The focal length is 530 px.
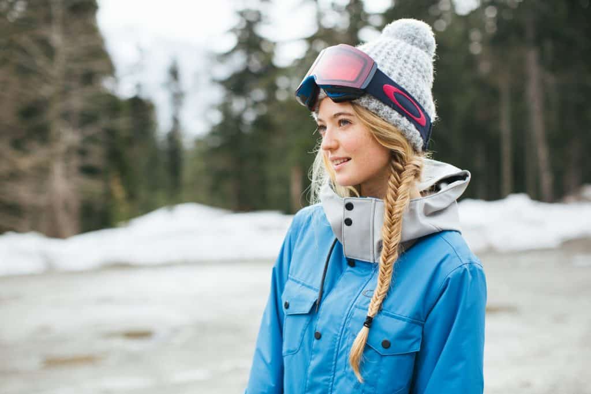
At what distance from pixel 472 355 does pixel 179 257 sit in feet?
40.8

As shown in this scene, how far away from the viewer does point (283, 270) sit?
2.18 metres

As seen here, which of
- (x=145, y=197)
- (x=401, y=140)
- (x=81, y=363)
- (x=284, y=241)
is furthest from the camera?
(x=145, y=197)

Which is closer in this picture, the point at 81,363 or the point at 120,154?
the point at 81,363

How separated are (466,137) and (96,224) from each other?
23.0 meters

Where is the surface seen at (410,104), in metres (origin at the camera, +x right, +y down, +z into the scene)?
(0.41, -0.33, 1.88)

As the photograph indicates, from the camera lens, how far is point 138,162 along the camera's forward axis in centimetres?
3350

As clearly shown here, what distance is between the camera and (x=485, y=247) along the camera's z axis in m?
14.1

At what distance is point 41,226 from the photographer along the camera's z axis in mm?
21953

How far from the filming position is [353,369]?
166cm

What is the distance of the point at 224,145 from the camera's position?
2931 cm

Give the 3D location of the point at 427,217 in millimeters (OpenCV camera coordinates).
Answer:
(440, 68, 1760)

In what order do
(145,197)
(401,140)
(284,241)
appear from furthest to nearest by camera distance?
(145,197), (284,241), (401,140)

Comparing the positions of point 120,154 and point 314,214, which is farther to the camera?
point 120,154

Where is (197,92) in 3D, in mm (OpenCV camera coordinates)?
(-7035, -7489, 37719)

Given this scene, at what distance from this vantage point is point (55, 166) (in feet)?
61.0

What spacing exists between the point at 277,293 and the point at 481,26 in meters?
37.1

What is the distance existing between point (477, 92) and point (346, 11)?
1681cm

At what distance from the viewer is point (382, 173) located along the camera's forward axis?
1946 mm

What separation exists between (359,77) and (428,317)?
0.82 metres

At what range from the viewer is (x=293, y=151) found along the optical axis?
25.7 m

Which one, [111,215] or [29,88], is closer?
[29,88]

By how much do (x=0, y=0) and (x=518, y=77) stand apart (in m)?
29.4
